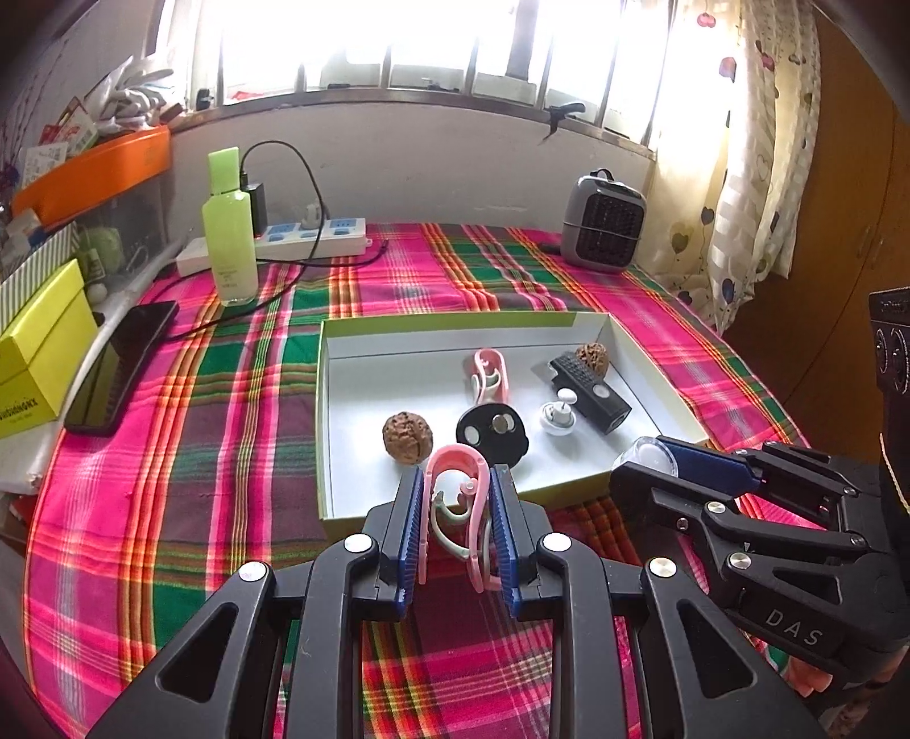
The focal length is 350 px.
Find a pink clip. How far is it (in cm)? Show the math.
Pixel: (488, 378)
Edges: (471, 377), (507, 375)
Span in pixels = √((507 - 471)² + (377 - 375)²) = 36 px
True span ≈ 2.5 cm
Depth = focal length · true span / span in pixels = 350 · 2.5 / 36 = 24.3 cm
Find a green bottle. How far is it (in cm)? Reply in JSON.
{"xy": [226, 214], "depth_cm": 23.1}
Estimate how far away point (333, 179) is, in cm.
47.9
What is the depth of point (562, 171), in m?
0.562
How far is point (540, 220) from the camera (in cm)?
62.7
